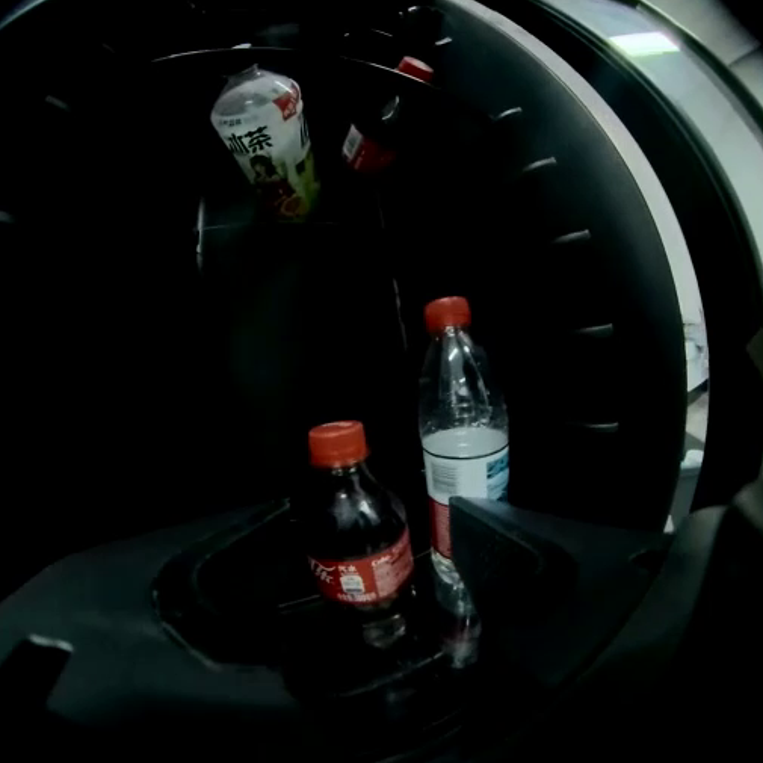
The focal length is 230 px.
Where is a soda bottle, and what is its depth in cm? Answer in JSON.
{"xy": [463, 422], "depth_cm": 14.3}
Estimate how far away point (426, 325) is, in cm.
16.1
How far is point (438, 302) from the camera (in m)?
0.15
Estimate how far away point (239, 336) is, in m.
0.26
